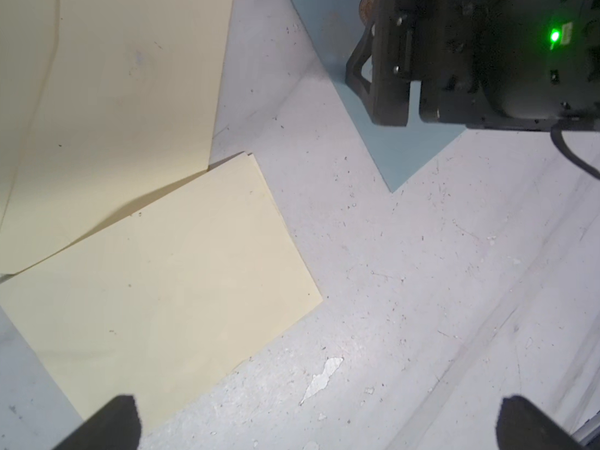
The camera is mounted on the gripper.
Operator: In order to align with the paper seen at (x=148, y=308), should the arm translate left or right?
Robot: left
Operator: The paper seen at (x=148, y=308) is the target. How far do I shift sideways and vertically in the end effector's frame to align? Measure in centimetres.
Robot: left 9.9, then down 5.3
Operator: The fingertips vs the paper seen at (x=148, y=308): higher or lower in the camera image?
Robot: lower
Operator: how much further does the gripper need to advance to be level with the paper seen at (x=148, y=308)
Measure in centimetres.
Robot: 10.0
